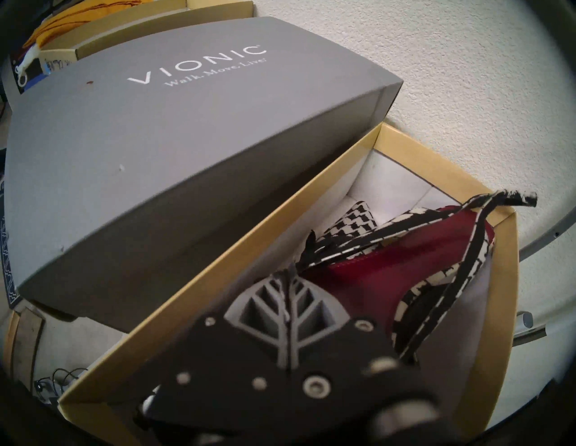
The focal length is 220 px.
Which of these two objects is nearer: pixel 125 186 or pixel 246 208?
pixel 125 186

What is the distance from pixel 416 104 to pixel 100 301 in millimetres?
330

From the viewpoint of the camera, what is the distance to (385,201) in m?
0.230

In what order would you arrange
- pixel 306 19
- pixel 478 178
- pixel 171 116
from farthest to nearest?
pixel 306 19
pixel 478 178
pixel 171 116

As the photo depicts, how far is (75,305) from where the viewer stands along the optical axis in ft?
0.256

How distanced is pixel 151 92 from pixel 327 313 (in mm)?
146

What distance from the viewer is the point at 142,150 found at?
8.9 centimetres

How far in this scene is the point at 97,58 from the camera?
0.422ft

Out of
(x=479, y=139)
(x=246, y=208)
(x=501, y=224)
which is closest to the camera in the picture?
(x=246, y=208)

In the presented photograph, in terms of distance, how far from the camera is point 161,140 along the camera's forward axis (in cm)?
9.4

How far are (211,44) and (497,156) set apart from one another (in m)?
0.303

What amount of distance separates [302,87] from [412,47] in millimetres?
168

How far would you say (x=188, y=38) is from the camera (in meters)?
0.160

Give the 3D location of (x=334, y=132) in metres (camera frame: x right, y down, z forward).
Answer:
(0.036, -0.063, 0.155)

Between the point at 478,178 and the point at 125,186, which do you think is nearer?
the point at 125,186

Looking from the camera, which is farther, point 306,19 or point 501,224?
point 306,19

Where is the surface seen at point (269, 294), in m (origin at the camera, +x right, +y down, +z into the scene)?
(-0.007, 0.034, 0.097)

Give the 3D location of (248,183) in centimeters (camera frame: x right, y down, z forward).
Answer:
(-2.0, -1.9, 12.0)

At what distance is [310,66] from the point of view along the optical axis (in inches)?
6.25

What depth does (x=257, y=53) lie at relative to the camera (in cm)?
15.9

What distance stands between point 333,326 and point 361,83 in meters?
0.170

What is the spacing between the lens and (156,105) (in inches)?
4.20

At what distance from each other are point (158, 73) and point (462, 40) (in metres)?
0.268
